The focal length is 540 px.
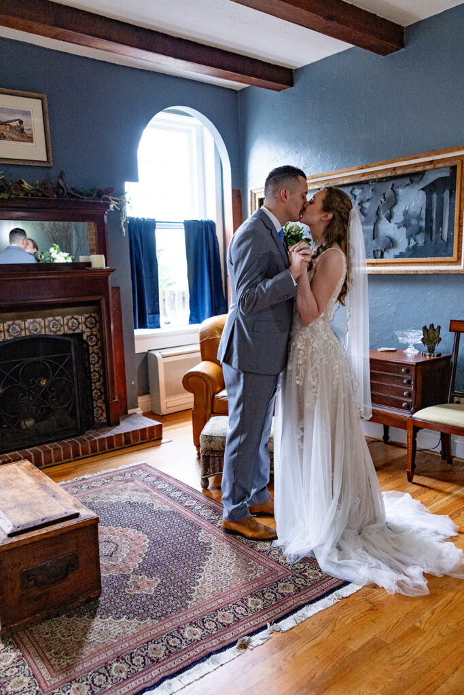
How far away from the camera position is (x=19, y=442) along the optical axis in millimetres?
3826

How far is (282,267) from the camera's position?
96.7 inches

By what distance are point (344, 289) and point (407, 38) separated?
2245 millimetres

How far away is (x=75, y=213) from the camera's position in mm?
3988

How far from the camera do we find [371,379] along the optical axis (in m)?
3.65

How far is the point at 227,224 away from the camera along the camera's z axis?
17.4 feet

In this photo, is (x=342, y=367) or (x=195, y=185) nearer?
(x=342, y=367)

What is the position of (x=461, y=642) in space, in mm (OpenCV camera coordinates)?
(796, 1023, 1874)

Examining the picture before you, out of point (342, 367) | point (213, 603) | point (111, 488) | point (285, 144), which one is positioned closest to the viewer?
point (213, 603)

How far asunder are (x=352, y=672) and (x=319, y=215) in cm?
179

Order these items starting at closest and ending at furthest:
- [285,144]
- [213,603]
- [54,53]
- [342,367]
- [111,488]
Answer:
[213,603] → [342,367] → [111,488] → [54,53] → [285,144]

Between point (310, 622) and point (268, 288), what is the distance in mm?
1309

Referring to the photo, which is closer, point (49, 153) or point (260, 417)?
point (260, 417)

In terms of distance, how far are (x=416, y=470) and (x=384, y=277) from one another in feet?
4.64

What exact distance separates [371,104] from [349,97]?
22 centimetres

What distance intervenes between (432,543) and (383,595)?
44cm

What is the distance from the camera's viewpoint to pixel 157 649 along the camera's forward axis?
188 centimetres

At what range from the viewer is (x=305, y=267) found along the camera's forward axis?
2.32 metres

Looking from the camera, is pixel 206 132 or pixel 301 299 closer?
pixel 301 299

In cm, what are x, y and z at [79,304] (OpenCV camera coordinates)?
(-113, -32, 403)

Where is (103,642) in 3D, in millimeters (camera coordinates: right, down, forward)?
(-455, 1047, 1917)

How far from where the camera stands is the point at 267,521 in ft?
9.12

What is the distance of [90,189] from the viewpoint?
417cm
